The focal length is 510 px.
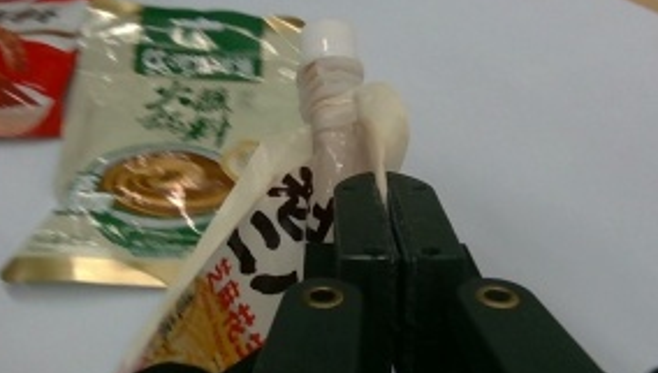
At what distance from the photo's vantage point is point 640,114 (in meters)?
0.291

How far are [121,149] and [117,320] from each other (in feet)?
0.257

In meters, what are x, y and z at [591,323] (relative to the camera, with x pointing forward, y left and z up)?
(0.210, -0.111, -0.058)

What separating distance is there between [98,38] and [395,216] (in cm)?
25.5

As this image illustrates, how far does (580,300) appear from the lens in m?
0.216

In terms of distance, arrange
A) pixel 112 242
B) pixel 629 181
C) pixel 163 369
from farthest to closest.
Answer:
pixel 629 181
pixel 112 242
pixel 163 369

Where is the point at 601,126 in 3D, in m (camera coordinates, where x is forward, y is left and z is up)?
(0.284, -0.156, 0.034)

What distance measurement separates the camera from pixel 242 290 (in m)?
0.145

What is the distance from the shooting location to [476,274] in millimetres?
82

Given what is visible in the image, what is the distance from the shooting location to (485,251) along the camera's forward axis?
0.229 metres

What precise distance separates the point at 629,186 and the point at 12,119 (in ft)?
1.027

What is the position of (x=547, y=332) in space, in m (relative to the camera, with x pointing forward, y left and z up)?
(0.063, -0.028, -0.018)

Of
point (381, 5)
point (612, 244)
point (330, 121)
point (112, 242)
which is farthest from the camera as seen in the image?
point (381, 5)

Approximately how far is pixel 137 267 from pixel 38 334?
0.144 ft

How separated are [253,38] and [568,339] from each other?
26.9 centimetres

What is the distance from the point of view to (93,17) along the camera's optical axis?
292mm

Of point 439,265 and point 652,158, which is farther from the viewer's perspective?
point 652,158

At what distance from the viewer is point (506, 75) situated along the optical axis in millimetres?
307

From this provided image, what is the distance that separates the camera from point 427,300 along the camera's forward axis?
0.079 metres

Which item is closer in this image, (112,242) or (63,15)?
(112,242)

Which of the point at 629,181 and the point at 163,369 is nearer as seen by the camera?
the point at 163,369

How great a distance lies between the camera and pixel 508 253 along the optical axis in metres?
0.229

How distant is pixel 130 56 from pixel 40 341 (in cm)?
16.1
